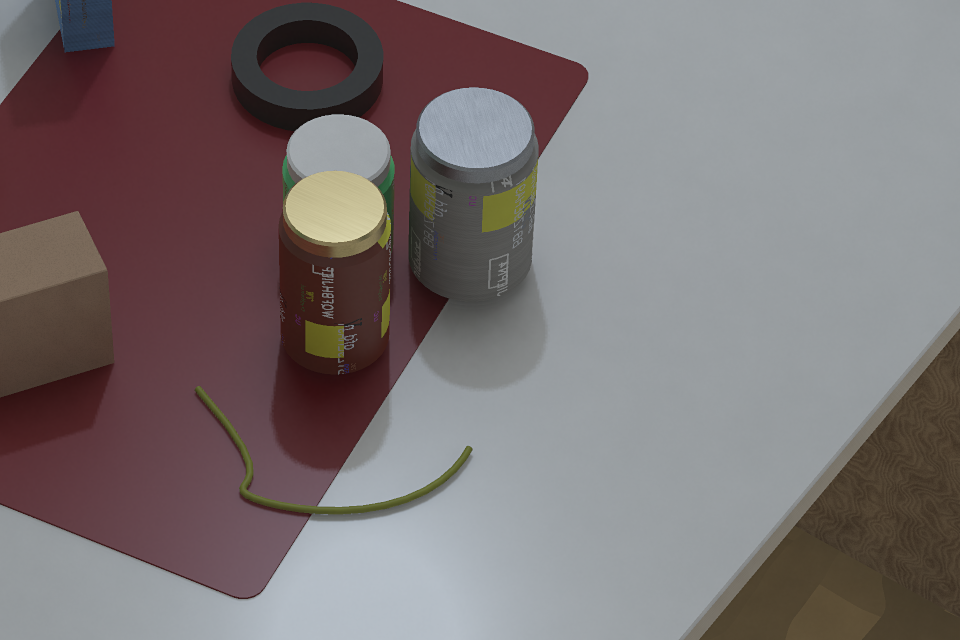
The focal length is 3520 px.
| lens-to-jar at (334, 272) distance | 2.4 m. |
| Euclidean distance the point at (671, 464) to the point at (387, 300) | 0.2 m. |
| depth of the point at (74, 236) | 2.4 m. |
